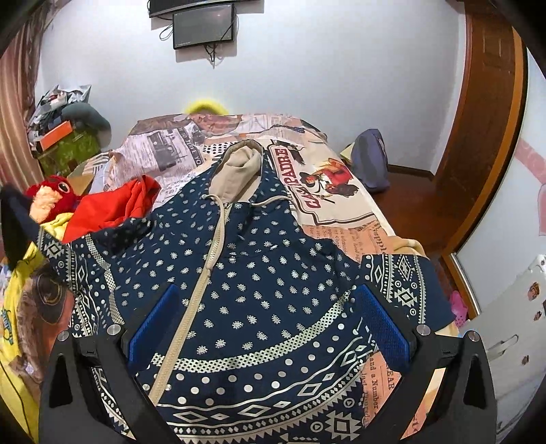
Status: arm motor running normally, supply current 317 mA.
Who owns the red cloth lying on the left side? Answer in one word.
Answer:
Unknown
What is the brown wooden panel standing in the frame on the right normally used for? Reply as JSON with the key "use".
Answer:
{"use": "opening and closing the way into a room"}
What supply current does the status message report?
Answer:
The reported supply current is 317 mA.
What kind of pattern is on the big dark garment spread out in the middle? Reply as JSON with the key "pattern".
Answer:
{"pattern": "small light motifs with decorative border bands"}
Guess how far the point at 368,387 is from the lens.
Answer:
I'd say 17 centimetres.
